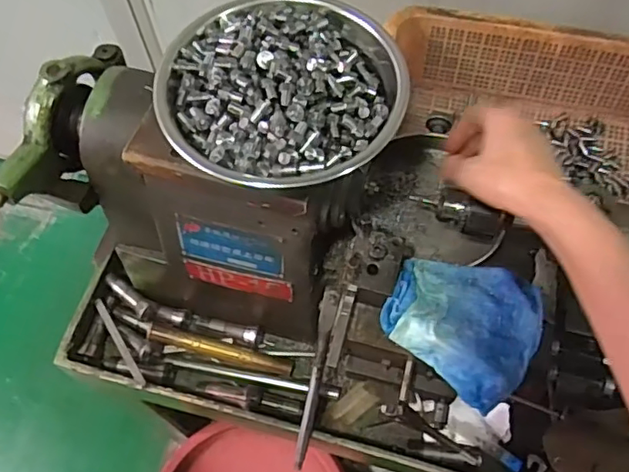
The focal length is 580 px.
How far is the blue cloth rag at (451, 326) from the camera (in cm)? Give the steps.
Edges: (384, 302), (526, 373)
True size ≈ 11.9 cm
Size in pixels = √((526 - 384)² + (373 - 302)²) = 159 px
Distance from the camera = focal length · true size / size in pixels = 580 · 11.9 / 159 = 43.4 cm
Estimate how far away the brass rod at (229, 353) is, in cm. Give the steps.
Edges: (148, 331), (291, 371)
True size ≈ 16.2 cm
Size in pixels = √((291 - 148)² + (371 - 331)²) = 148 px
Distance from the camera = focal length · true size / size in pixels = 580 · 16.2 / 148 = 63.5 cm
